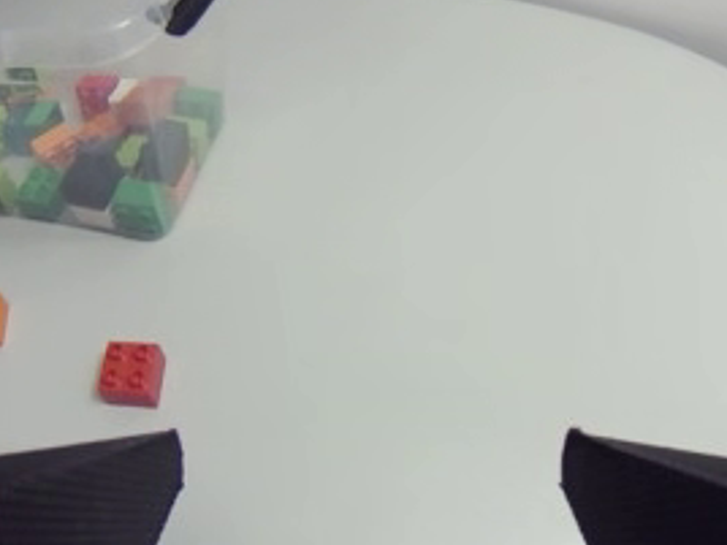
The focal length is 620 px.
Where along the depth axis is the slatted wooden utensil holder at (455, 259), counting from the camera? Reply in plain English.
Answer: I don't see the slatted wooden utensil holder anywhere in the frame.
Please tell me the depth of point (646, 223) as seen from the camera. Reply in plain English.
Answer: 0.425 metres.
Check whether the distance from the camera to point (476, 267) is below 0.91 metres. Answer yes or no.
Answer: Yes
